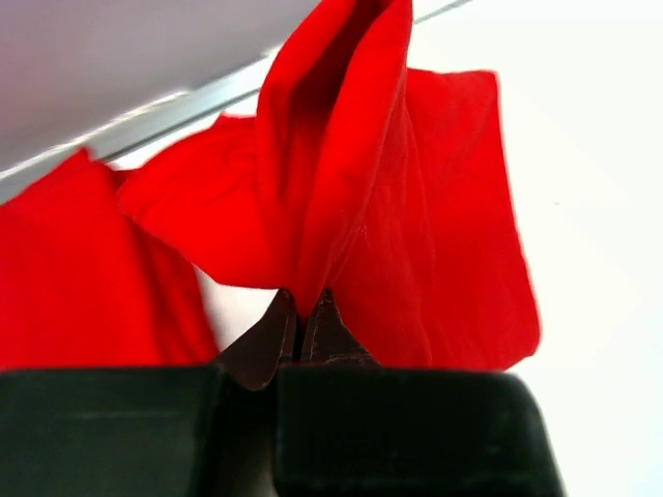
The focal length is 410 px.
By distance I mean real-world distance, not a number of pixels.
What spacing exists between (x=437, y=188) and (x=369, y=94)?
0.15m

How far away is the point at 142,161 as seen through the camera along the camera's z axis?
352 millimetres

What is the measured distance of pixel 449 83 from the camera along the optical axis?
300 mm

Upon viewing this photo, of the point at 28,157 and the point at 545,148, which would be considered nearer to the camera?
the point at 545,148

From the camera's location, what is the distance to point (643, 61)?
292mm

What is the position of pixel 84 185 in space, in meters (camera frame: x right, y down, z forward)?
(-0.174, -0.048, 0.293)

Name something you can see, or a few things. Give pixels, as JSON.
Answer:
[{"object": "hanging bright red cloth t-shirt", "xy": [414, 207]}]

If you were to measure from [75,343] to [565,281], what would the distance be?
363mm

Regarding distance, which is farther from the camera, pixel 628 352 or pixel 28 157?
pixel 28 157

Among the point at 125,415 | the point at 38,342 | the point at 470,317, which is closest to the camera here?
the point at 125,415

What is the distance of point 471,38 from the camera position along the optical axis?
0.31 metres

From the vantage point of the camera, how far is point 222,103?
1.131ft

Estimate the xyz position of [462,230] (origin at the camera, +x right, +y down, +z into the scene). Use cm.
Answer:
(9.6, -1.5, 28.2)

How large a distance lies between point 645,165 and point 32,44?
41.9 centimetres

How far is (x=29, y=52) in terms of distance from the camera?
9.86 inches

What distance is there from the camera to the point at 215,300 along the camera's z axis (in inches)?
13.63

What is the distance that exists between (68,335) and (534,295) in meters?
0.34

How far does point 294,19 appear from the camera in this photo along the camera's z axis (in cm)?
31.2
